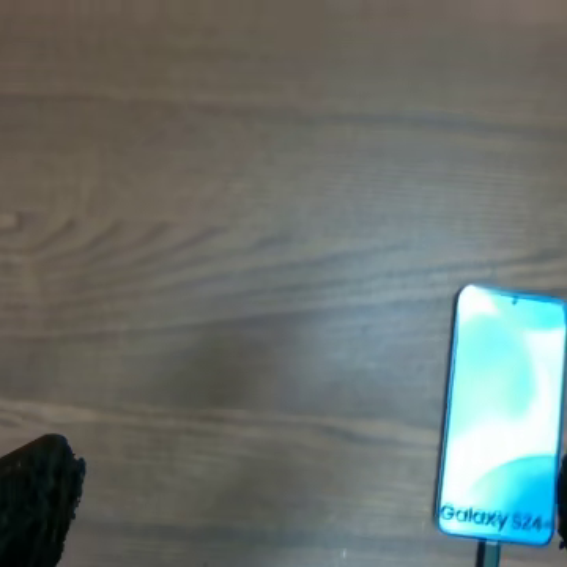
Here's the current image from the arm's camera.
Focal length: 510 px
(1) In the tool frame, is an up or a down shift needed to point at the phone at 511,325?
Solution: Down.
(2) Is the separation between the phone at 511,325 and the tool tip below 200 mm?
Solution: No.
